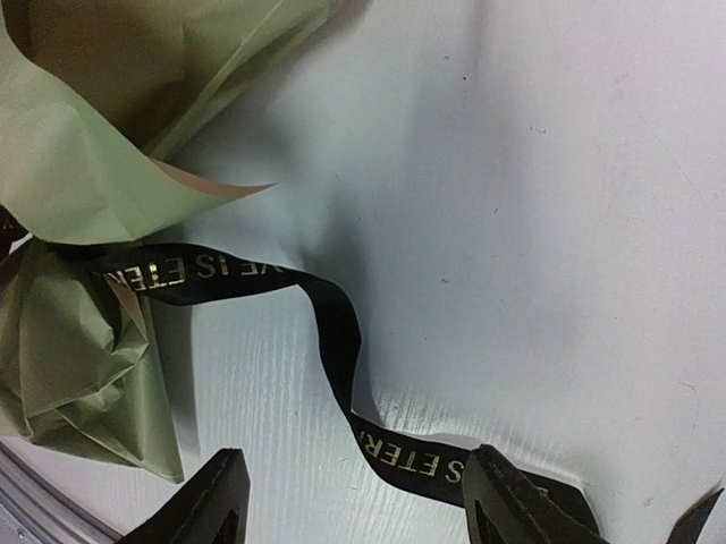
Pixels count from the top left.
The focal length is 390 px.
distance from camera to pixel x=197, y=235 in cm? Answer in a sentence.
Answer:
I'd say 18.2cm.
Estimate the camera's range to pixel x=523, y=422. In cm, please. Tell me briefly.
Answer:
Roughly 15.1cm from the viewpoint.
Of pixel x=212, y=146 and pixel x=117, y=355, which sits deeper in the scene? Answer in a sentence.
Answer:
The farther one is pixel x=212, y=146.
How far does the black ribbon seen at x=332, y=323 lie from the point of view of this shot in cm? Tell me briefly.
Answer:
16.4cm, roughly.
